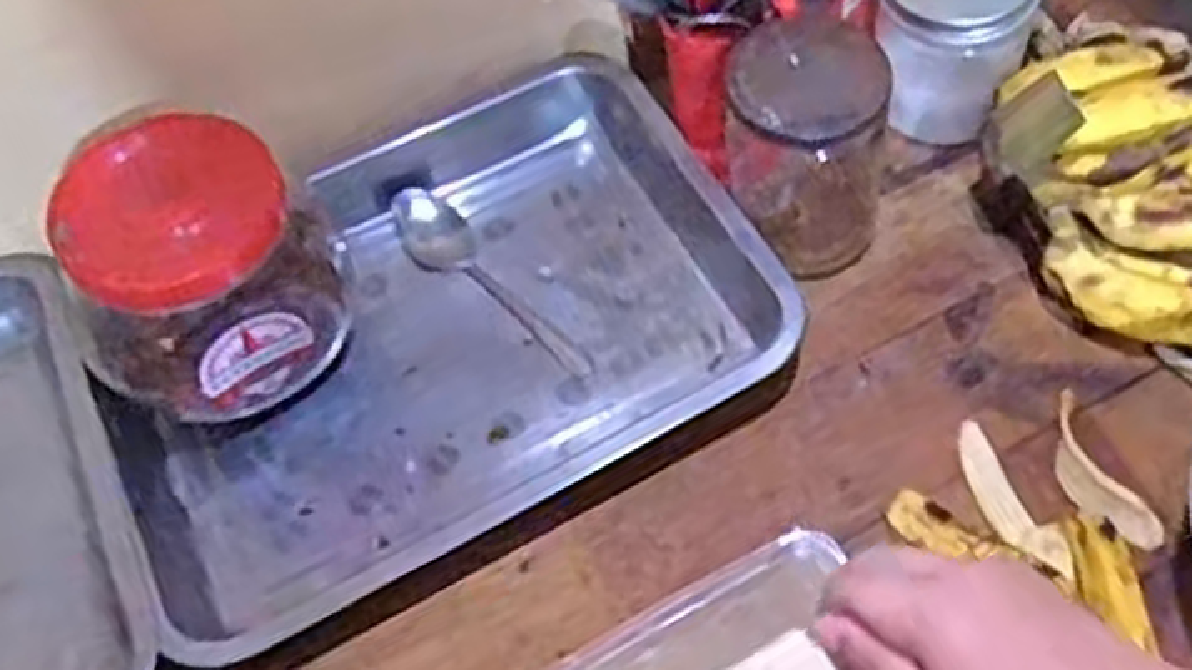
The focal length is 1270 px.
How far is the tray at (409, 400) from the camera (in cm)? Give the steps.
Endpoints: (133, 511), (722, 188)
Physical size: about 36.3 cm
Apparent size = sqrt((722 - 133)^2 + (511 - 188)^2) = 672 px
Depth = focal length * physical size / apparent size = 1270 * 36.3 / 672 = 68.6 cm
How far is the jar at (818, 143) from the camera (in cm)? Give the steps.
Endpoints: (811, 12), (803, 279)
Physical size: about 14.2 cm
Apparent size = sqrt((811 - 803)^2 + (279 - 12)^2) = 267 px
Depth = focal length * physical size / apparent size = 1270 * 14.2 / 267 = 67.5 cm
